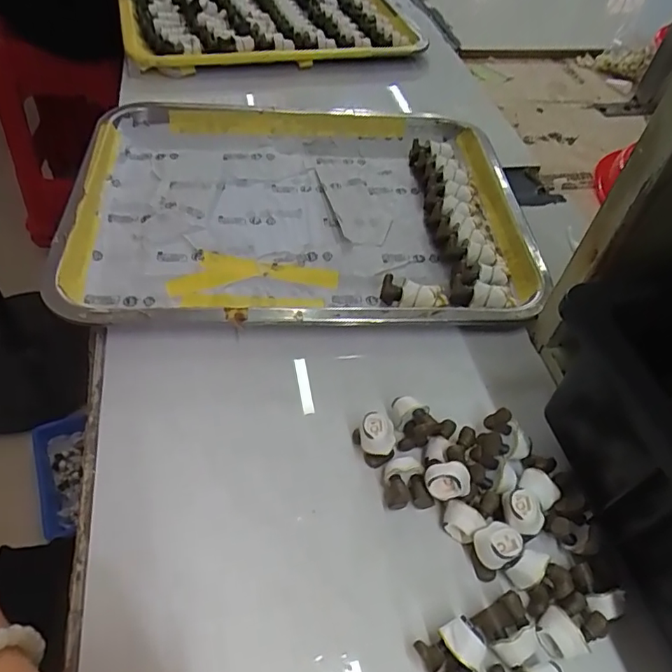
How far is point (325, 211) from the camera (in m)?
0.41
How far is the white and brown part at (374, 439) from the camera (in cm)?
29.9
